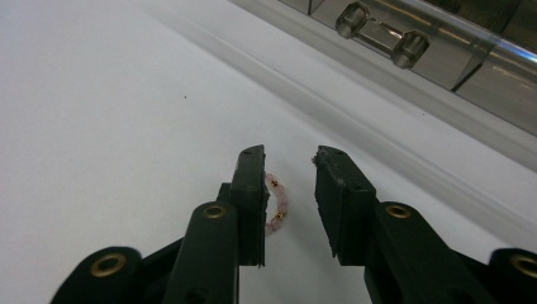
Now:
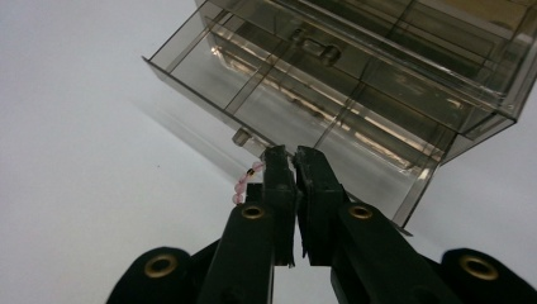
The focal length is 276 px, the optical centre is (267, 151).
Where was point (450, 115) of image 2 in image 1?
out of view
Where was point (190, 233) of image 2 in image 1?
hidden
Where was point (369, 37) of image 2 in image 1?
out of view
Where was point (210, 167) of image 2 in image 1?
[270, 100]
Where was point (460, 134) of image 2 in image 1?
out of view
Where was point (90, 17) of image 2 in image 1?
out of view
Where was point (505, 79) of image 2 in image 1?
out of view
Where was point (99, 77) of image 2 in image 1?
out of view
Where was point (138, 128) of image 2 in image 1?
[154, 44]
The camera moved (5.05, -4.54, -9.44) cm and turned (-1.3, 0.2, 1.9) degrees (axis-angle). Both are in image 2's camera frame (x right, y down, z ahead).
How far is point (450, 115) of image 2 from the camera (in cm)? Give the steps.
Same point in image 1: out of view, so can't triangulate
Depth by eye: about 16.1 cm
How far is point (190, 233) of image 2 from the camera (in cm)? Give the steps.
Same point in image 1: hidden, so can't triangulate
Depth by eye: about 22.3 cm
